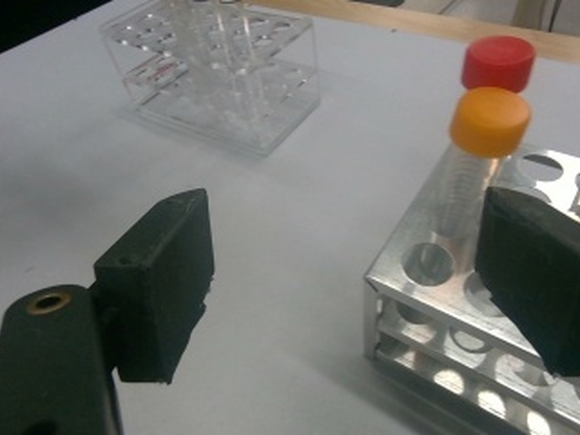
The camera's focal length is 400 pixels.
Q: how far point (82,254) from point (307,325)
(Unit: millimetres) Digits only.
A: 157
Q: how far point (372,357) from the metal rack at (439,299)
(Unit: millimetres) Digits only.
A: 73
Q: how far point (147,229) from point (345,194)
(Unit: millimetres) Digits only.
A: 199
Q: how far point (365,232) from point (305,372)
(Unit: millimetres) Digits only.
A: 93
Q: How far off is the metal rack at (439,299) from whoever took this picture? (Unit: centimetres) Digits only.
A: 13.2
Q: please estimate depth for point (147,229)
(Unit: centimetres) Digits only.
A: 8.3
